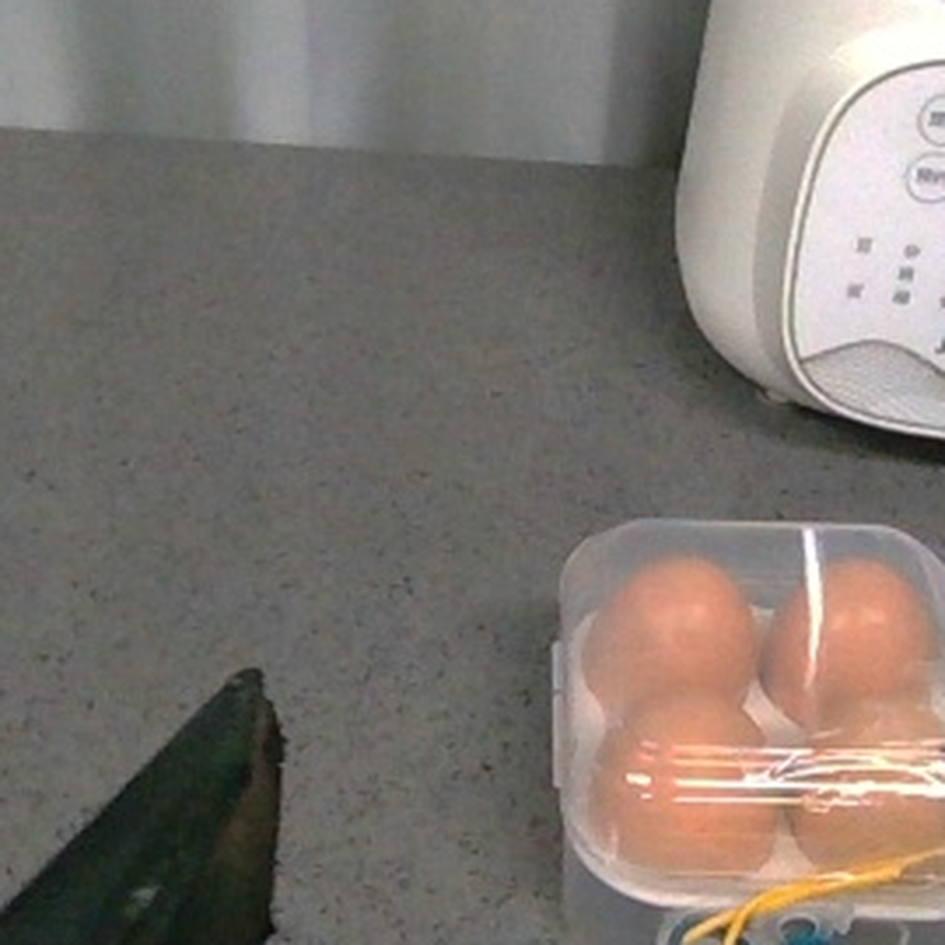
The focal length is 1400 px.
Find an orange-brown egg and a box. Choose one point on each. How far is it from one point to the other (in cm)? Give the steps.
Orange-brown egg: pixel (673, 631), depth ≈ 33.2 cm
Box: pixel (764, 684), depth ≈ 33.6 cm
Difference in the image plane ≈ 2.6 cm
Depth difference = 33.6 - 33.2 = 0.4 cm
Total distance = sqrt(difference in the image plane^2 + depth difference^2) = sqrt(2.6^2 + 0.4^2) = 2.6 cm
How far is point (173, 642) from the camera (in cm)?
39.6
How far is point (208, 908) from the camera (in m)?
0.081
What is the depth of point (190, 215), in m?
0.658
